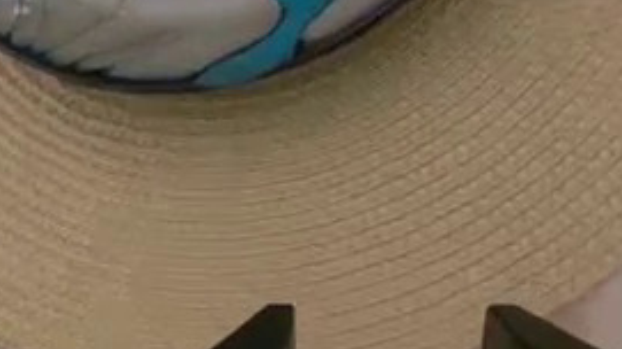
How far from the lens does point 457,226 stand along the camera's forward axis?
202mm

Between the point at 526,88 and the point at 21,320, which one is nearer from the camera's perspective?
the point at 526,88

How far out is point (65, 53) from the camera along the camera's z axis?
0.22 meters

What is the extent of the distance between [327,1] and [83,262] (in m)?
0.11

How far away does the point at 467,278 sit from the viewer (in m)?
0.20

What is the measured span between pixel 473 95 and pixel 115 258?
117 mm

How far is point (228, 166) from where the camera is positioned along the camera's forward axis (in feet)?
0.73

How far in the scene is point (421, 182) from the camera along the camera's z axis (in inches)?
8.15

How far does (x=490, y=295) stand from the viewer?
197 mm

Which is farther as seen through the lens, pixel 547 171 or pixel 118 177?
pixel 118 177

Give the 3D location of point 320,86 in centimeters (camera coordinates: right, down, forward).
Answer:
(0.3, -2.6, 22.0)

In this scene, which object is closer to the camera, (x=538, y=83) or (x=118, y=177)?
(x=538, y=83)

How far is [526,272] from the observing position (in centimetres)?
19.5

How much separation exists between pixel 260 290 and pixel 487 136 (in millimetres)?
77

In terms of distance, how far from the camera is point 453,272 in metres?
0.20

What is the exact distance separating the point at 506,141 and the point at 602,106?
0.03 m

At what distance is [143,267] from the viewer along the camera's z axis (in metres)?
0.23

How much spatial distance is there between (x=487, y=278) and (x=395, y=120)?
5.1cm

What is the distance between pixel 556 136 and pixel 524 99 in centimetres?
1.3

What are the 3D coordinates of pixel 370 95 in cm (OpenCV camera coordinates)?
(1.7, -2.3, 21.6)

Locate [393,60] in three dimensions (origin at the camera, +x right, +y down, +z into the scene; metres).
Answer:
(0.024, -0.032, 0.216)
